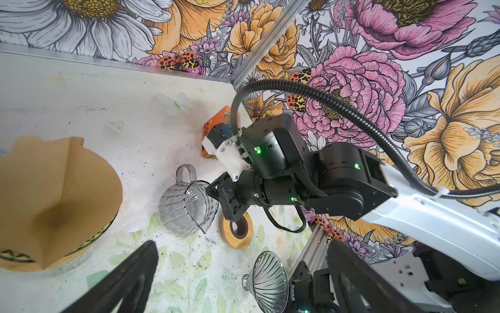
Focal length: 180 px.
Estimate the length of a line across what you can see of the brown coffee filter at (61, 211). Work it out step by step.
Real size ≈ 10.4 cm
Edge pixels: (61, 139), (61, 264)
Apparent size = 264 - 139 = 125 px
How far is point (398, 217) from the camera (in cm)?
20.8
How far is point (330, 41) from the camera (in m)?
0.62
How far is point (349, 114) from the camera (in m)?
0.16
